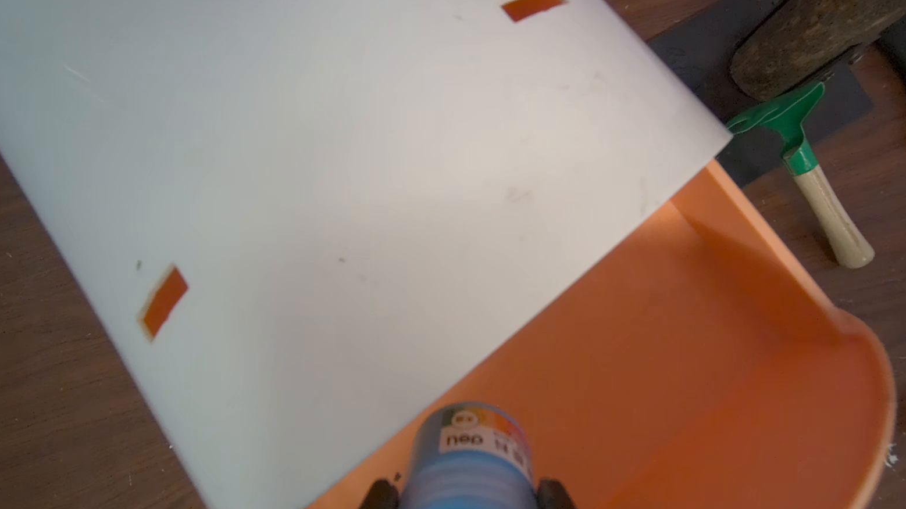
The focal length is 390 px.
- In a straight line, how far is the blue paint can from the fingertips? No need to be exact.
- 2 centimeters
